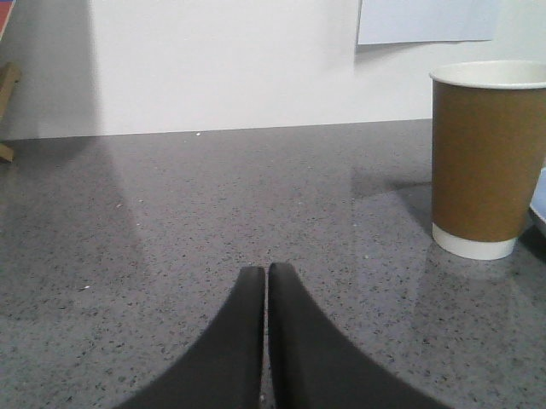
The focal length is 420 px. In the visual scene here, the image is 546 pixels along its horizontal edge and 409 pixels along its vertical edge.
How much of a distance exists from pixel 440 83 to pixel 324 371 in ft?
0.84

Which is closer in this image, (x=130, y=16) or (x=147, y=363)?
(x=147, y=363)

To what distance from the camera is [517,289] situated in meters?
0.27

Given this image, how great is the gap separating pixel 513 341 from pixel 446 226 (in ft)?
0.32

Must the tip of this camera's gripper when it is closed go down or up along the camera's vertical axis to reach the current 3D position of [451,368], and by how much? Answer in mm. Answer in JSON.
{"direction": "down", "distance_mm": 62}

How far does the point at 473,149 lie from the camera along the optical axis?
275mm

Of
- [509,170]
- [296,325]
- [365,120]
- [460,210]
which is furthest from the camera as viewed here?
[365,120]

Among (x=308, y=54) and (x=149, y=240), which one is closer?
(x=149, y=240)

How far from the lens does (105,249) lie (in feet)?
1.13

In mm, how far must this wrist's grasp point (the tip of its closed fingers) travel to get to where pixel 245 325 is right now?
37

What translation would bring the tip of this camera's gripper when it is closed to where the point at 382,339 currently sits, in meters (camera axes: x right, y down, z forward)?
(0.065, 0.055, 0.112)

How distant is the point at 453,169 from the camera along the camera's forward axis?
293 mm

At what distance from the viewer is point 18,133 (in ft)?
2.14

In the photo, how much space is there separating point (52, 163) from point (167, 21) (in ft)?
0.82

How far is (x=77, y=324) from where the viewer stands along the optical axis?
263mm

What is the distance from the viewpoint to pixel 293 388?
0.06 metres

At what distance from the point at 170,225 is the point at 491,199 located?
0.838 ft

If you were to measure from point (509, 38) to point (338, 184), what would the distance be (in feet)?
1.27

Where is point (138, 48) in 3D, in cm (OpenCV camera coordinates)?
(-18.2, -19.7, 60.9)

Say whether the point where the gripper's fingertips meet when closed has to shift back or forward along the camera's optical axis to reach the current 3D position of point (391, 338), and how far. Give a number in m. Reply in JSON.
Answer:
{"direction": "forward", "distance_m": 0.113}

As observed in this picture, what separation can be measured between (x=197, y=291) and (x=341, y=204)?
0.17 metres

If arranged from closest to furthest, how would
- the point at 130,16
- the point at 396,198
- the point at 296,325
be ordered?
the point at 296,325
the point at 396,198
the point at 130,16

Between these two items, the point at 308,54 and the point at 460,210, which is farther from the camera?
the point at 308,54

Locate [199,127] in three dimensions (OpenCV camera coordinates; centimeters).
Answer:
(-10.2, -9.0, 65.4)

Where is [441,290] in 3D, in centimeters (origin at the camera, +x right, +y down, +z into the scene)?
(11.2, 6.7, 26.8)

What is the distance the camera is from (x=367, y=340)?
0.764ft

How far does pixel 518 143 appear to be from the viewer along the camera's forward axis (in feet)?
0.86
